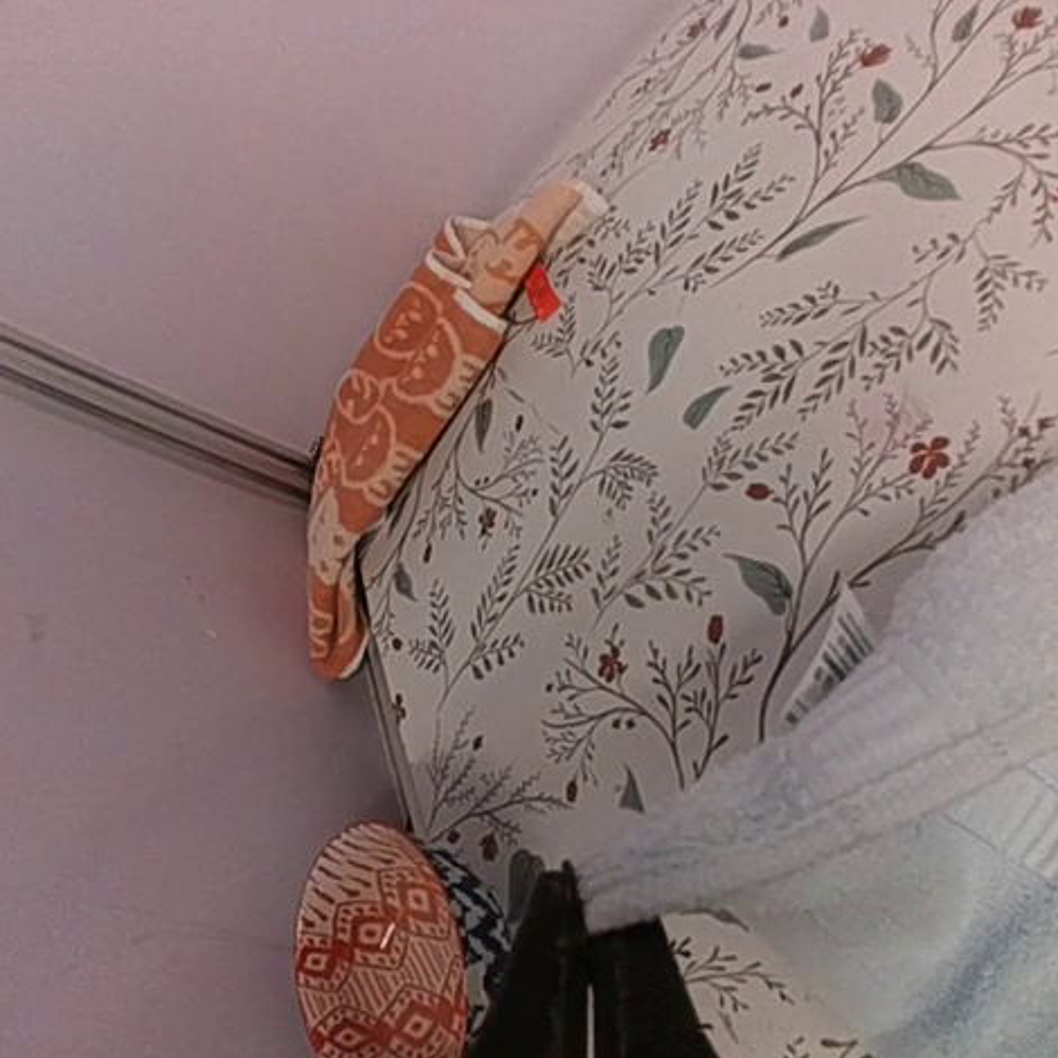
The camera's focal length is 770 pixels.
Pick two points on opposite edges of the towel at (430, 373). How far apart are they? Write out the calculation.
Real size ≈ 25.7 cm
Opposite edges: (309, 598), (521, 206)
Apparent size = √((521 - 309)² + (598 - 206)²) = 446 px
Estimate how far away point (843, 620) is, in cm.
22.7
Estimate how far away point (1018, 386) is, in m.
0.208
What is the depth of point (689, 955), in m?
0.221
